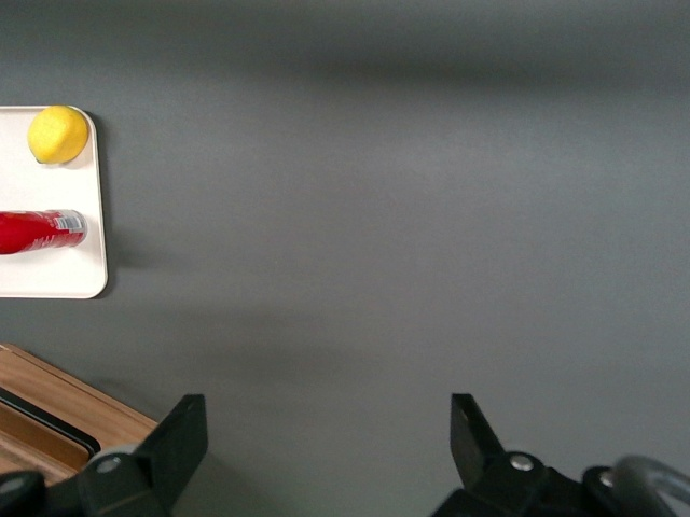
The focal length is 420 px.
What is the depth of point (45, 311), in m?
0.611
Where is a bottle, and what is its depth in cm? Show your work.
Pixel: (51, 228)
Endpoints: (43, 211), (43, 248)
Apparent size = 248 - 211 = 37 px
True size ≈ 4.7 cm
Depth = focal length × true size / apparent size = 420 × 4.7 / 37 = 53.4 cm
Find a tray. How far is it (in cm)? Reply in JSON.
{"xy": [32, 187], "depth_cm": 58.6}
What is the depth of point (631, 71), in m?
0.538
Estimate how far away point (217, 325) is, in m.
0.602
